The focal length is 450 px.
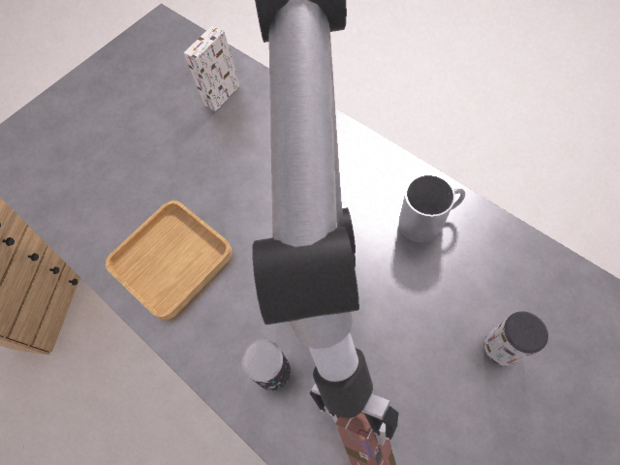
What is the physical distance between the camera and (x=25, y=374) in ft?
5.58

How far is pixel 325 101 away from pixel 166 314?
1.921 ft

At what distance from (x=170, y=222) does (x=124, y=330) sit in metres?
0.98

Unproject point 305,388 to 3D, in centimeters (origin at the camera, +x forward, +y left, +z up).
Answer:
(80.1, 0.8, -27.9)

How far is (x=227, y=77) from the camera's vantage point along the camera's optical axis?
3.502 ft

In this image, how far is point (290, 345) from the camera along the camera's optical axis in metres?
0.84

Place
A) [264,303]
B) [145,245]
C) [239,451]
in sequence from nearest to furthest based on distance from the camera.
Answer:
[264,303], [145,245], [239,451]

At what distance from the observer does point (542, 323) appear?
70.3 cm

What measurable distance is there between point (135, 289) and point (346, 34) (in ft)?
6.39

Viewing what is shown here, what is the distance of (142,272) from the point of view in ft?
3.02

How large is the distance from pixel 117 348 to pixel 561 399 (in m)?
1.51

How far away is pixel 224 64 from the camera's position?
40.77 inches

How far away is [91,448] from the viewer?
5.157 ft

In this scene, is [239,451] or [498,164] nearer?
[239,451]

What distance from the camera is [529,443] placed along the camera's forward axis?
0.74 m

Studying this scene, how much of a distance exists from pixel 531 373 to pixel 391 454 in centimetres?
33.0

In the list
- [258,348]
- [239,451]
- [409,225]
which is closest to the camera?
[258,348]

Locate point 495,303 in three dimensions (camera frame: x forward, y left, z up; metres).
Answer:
(0.844, -0.349, -0.134)

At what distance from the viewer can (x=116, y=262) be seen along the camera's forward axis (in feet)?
3.06

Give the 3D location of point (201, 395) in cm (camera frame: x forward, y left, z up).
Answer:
(80.9, 19.6, -29.4)

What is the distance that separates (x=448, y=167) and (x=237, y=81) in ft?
3.83

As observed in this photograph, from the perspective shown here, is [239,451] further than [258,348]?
Yes

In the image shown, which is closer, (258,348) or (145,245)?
(258,348)
